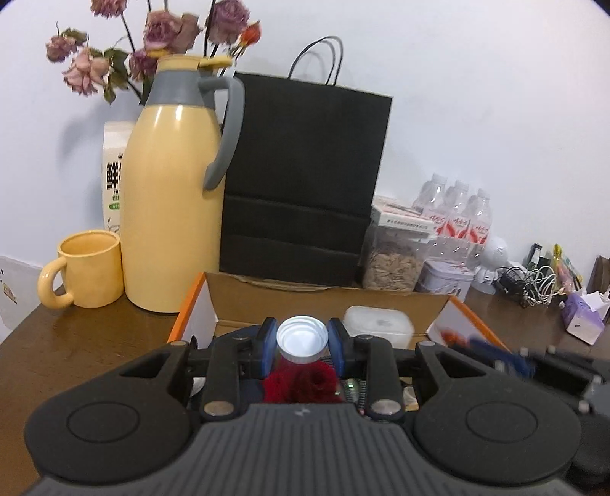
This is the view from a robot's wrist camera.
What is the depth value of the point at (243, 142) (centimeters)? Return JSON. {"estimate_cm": 40.5}
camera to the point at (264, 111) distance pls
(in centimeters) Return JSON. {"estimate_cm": 39.1}
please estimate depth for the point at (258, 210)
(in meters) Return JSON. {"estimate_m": 0.438}
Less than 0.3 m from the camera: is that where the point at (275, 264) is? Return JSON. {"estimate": false}
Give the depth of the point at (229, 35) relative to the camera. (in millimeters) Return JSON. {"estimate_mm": 283}
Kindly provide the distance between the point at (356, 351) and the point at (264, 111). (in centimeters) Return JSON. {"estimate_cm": 39.1}
